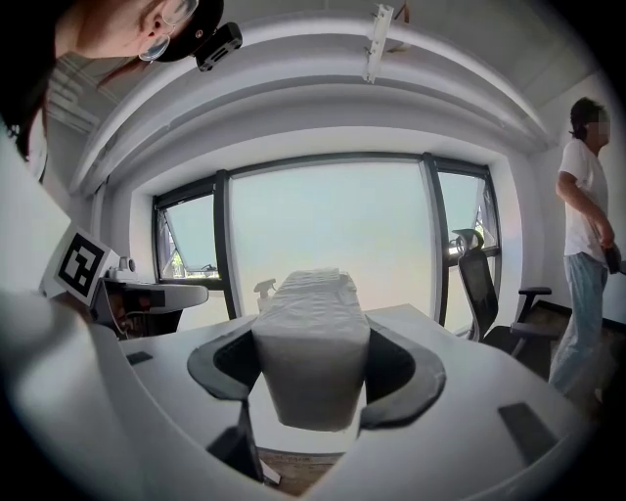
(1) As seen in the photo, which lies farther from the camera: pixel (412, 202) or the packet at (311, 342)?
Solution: pixel (412, 202)
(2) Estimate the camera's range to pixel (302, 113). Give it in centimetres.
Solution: 65.6 centimetres
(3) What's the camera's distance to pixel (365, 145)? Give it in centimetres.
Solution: 82.8 centimetres
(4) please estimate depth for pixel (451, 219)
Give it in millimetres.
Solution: 995 millimetres
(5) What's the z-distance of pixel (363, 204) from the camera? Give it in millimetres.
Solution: 999 millimetres
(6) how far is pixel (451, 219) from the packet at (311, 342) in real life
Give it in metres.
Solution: 1.526 metres
